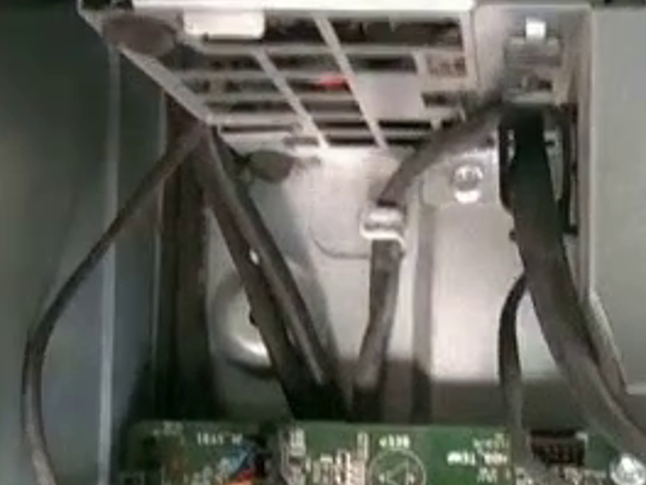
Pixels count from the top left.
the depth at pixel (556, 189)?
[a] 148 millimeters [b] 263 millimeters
a

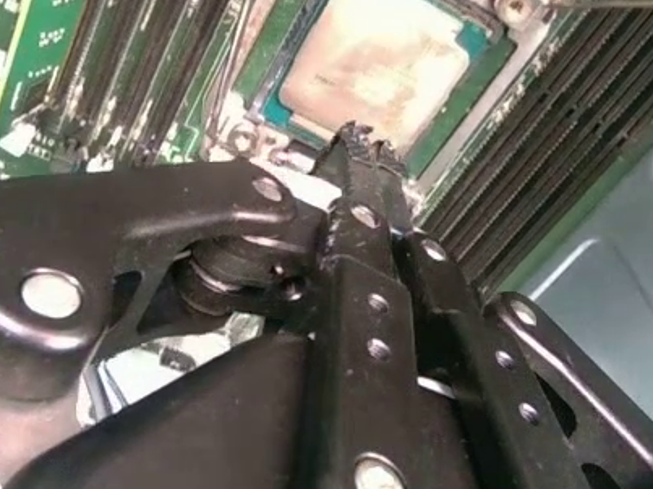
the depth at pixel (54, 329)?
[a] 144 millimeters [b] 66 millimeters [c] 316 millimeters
b

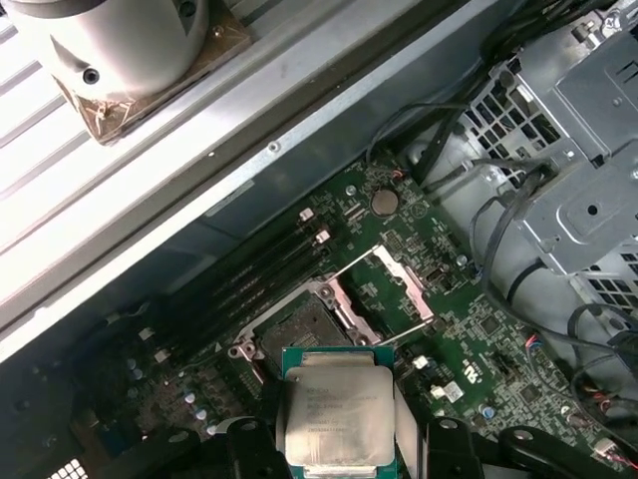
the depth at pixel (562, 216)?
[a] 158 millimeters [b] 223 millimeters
b

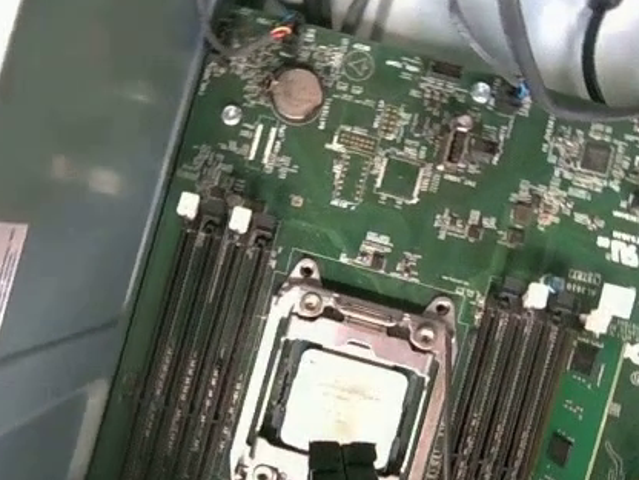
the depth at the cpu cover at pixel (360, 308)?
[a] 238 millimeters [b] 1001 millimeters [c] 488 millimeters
a

